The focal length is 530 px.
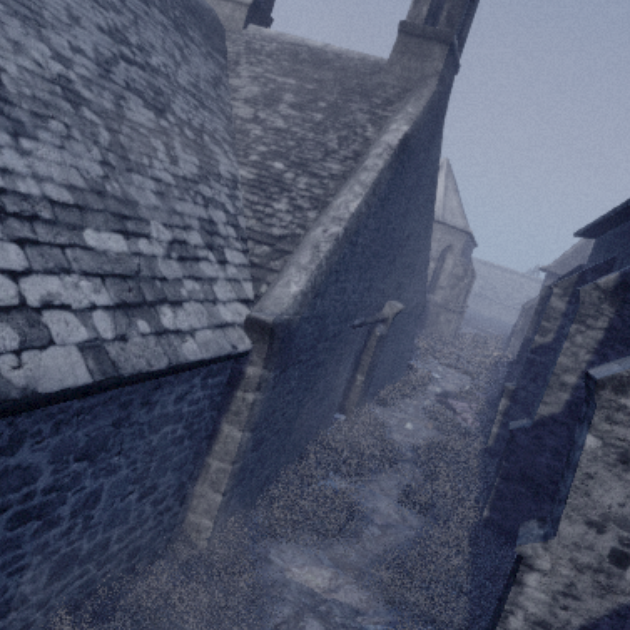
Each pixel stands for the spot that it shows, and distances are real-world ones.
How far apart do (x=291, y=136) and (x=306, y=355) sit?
457 cm

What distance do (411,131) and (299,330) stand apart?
539cm

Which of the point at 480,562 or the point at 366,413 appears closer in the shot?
the point at 480,562

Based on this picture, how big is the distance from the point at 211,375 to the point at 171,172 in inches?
108

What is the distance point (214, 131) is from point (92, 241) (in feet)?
16.5

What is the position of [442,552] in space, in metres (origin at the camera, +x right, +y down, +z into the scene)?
(2.00, 3.63, 8.30)

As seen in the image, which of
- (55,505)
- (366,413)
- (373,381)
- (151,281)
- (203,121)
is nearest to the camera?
(55,505)

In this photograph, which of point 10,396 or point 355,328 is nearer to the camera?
point 10,396

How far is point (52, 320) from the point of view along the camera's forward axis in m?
4.37

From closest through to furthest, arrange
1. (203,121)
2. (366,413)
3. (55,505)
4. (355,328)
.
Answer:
(55,505) < (203,121) < (355,328) < (366,413)

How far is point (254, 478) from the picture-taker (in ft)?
27.0

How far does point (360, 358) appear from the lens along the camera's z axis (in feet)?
45.0

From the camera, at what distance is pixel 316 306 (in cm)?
806

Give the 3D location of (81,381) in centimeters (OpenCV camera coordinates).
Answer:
(-167, 47, 428)

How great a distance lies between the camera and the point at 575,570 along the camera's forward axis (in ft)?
16.9

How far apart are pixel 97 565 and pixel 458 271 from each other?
31912 mm

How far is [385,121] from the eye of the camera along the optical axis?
429 inches

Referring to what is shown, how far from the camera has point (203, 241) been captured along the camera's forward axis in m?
7.14

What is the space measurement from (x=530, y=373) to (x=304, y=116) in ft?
27.3

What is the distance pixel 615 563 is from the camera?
501 centimetres

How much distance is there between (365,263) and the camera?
34.0 feet

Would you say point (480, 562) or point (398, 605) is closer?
point (398, 605)

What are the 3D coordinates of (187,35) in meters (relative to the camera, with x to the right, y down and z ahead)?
(-2.47, -5.61, 10.84)
